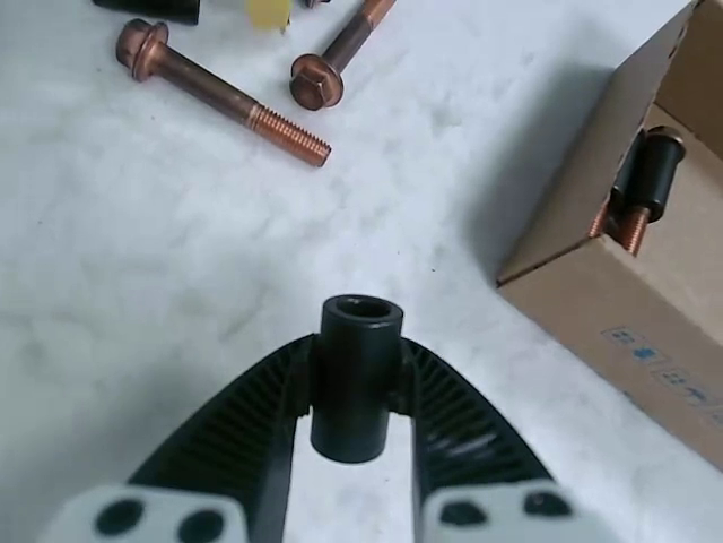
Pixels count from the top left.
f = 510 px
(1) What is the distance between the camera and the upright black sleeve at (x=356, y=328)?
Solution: About 4.4 in from the camera.
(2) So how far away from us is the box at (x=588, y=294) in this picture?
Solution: Around 6.2 in.
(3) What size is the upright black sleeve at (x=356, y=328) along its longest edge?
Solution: Approximately 1.6 in.
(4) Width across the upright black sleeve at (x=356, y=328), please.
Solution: Just about 0.8 in.
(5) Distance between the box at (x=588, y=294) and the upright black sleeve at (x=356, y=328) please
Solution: Just about 3.3 in.
